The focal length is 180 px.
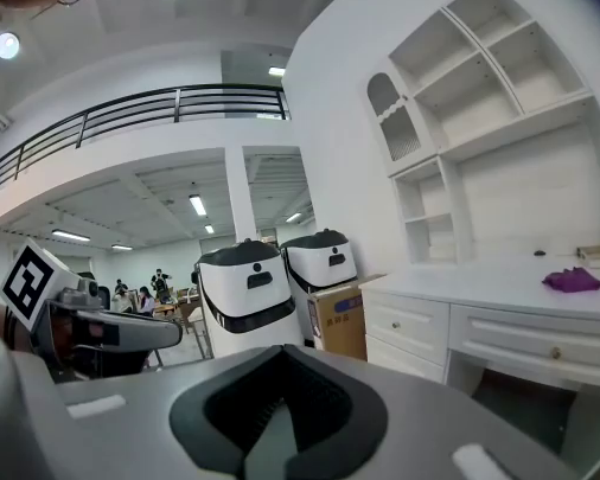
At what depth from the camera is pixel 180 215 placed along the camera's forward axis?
165.91 inches

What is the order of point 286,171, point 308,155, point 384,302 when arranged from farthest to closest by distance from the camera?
1. point 286,171
2. point 308,155
3. point 384,302

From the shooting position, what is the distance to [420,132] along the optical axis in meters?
0.688

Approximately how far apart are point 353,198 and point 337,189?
0.874ft

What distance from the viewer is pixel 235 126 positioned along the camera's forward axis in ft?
6.554

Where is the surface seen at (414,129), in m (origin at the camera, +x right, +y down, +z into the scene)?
(0.543, -0.531, 0.715)

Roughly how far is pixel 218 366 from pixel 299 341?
47.80 inches

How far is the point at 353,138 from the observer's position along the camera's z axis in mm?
1404

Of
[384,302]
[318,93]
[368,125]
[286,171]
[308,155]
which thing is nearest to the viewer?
[384,302]

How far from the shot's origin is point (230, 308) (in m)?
0.882

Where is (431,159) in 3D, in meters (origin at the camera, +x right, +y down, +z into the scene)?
(0.590, -0.373, 0.688)

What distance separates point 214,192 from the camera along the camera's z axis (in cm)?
356.0

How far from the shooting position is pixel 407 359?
0.520 m

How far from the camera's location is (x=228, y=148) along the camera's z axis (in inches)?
76.62

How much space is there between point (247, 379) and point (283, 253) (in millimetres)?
1453

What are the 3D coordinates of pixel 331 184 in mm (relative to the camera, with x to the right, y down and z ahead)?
(326, -580, 1824)

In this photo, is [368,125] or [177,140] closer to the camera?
[368,125]

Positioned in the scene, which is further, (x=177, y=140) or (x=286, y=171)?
(x=286, y=171)

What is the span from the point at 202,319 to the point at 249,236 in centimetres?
103.2

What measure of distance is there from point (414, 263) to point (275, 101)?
10.081 feet

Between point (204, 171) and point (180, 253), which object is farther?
point (180, 253)

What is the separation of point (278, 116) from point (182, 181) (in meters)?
1.962

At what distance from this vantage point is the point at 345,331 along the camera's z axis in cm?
97.5
